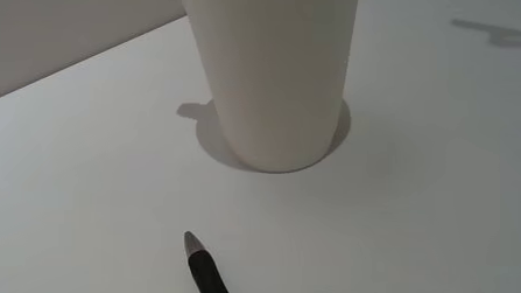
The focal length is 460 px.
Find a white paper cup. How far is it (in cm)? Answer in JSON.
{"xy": [273, 26], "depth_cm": 18.0}
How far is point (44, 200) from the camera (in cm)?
26.2
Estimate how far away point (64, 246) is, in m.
0.236
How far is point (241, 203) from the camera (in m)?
0.243
